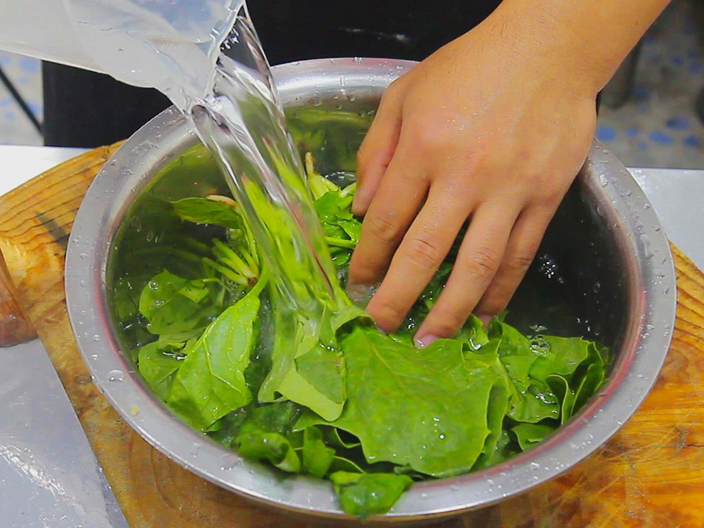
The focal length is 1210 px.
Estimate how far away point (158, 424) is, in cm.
53.3
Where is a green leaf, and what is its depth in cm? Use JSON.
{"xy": [414, 403], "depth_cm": 54.4}
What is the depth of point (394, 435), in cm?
53.3
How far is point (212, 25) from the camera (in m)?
0.531
